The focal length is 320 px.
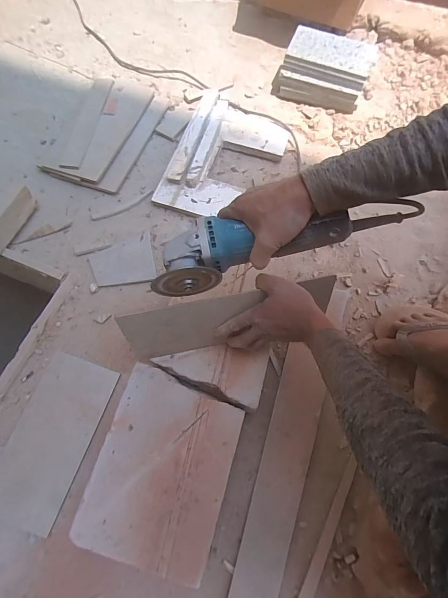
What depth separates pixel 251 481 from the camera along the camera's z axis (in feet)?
1.786

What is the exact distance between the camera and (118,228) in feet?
2.380

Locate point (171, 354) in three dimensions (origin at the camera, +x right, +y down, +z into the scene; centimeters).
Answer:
(-8.9, 9.4, 54.7)

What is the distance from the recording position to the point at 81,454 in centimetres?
55.9

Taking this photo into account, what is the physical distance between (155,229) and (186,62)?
52.3cm

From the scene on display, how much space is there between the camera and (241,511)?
532 mm

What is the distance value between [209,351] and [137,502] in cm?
24.4

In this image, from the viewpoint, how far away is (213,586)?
19.36 inches

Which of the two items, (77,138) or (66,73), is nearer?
(77,138)

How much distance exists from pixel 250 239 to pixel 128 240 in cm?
39.3

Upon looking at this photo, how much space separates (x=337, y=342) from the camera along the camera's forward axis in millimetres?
366

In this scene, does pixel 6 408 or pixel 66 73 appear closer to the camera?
pixel 6 408

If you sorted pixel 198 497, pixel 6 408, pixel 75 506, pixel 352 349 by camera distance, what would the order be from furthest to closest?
pixel 6 408 → pixel 75 506 → pixel 198 497 → pixel 352 349

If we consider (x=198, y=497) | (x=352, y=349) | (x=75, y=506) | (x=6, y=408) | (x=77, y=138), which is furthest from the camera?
(x=77, y=138)

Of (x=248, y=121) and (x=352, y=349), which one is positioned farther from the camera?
(x=248, y=121)

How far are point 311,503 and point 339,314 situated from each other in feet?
1.085

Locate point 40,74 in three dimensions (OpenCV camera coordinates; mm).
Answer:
(-518, -635, 905)

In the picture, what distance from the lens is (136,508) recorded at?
1.529ft

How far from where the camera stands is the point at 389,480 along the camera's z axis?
0.262 metres

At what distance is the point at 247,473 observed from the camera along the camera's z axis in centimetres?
54.8

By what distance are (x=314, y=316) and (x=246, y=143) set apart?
0.560m

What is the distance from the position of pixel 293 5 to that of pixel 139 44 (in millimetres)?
443

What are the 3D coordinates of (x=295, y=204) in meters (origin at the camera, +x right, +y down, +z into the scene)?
(0.077, -0.102, 0.348)
